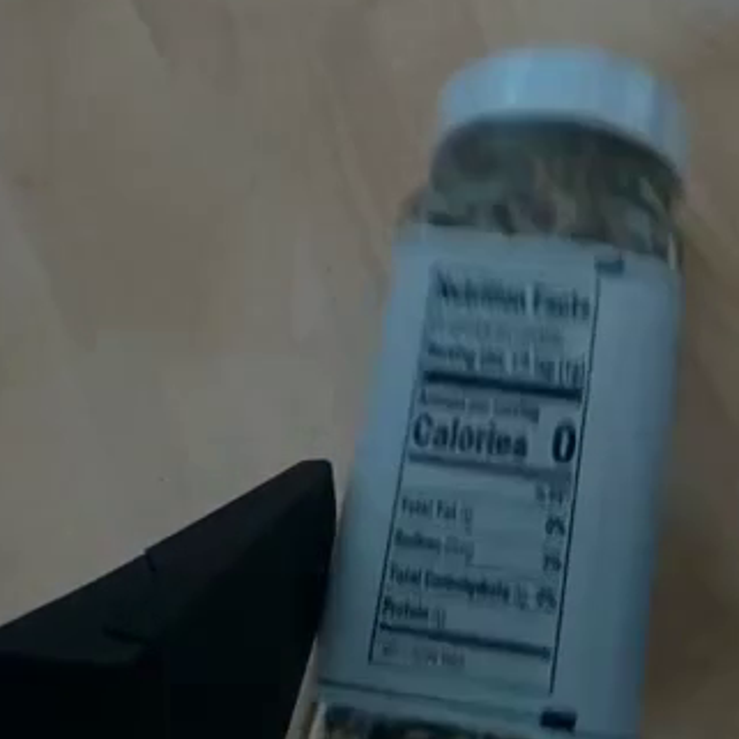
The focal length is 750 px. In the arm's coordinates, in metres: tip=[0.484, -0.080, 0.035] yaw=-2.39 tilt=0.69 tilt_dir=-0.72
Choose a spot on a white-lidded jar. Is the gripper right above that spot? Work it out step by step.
White-lidded jar: pixel (535, 408)
Going straight down, the gripper lands at: (543, 491)
Gap right in the image ~ 0.000 m
Gap up in the image ~ 0.008 m
Image right, in the arm's axes = (cos(yaw), sin(yaw)) = (cos(-2.39), sin(-2.39)) = (-0.731, -0.683)
Image up, in the arm's axes = (-sin(yaw), cos(yaw)) = (0.683, -0.731)
Move = gap right * image right + gap up * image up = 0.000 * (-0.731, -0.683) + 0.008 * (0.683, -0.731) = (0.005, -0.006) m
Target = tip + move = (0.484, -0.080) + (0.005, -0.006) = (0.489, -0.086) m
Distance to move = sqrt(0.005**2 + (-0.006)**2) = 0.008 m
Lined up (within 0.02 m)? 0.008 < 0.02, so yes
